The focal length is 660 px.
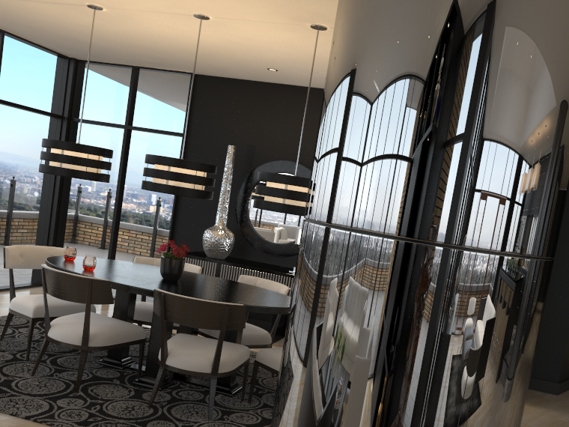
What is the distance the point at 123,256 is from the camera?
786 cm

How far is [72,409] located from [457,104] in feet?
11.7

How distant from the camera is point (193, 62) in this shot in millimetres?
6974

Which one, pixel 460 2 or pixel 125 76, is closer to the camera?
pixel 460 2

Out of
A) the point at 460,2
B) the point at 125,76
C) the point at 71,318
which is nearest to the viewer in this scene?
the point at 460,2

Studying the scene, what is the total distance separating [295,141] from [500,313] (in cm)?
611

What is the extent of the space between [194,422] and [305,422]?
3043 mm

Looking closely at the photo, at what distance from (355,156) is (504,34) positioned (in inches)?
13.5

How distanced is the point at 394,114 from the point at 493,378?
0.56m

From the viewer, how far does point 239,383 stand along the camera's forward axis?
5.16 metres

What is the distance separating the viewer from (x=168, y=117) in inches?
304

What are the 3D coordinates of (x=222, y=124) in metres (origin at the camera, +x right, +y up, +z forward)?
(-0.69, 0.99, 7.55)

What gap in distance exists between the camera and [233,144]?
7.51 meters

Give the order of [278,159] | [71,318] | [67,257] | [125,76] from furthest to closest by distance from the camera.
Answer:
[125,76], [278,159], [67,257], [71,318]

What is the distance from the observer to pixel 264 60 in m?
6.25

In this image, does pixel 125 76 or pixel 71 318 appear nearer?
pixel 71 318

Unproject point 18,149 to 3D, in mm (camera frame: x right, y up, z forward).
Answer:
(-2924, 695, 7401)

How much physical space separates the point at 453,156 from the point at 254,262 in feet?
20.1

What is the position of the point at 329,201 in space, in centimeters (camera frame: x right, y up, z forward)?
(9, 2, 133)

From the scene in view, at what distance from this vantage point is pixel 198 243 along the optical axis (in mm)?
7605

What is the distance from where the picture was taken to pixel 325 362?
129cm

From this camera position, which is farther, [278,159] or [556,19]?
[278,159]

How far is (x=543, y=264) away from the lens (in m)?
1.40
